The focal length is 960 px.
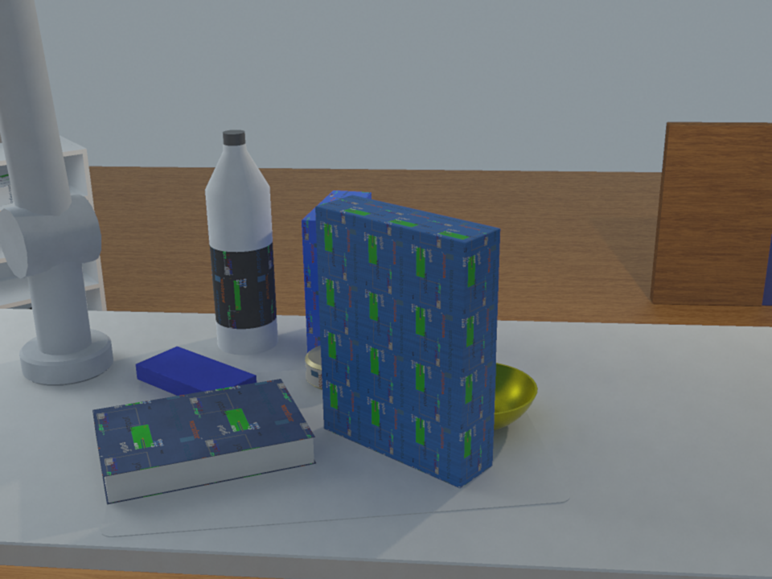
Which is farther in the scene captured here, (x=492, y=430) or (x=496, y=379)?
(x=496, y=379)

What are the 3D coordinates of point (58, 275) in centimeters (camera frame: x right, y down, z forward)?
(-42.8, -1.8, 125.3)

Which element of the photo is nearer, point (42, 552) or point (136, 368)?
point (42, 552)

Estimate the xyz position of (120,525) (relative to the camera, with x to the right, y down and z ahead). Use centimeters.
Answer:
(-27.2, 24.1, 98.1)

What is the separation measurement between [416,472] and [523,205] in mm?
3998

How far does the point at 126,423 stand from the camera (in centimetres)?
110.9

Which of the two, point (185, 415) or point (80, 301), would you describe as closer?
point (185, 415)

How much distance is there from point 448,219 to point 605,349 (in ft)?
1.529

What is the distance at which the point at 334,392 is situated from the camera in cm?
112.9

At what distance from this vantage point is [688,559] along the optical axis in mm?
921

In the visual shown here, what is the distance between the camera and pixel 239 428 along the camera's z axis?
3.596ft

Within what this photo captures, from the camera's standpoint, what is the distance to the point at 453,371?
0.995 meters

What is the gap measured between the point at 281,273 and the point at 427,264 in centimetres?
310.6

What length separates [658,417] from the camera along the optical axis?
3.879 feet

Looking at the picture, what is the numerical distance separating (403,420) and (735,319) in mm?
2764

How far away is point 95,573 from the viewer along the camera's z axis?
7.171ft

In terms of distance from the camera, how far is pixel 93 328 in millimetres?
1463
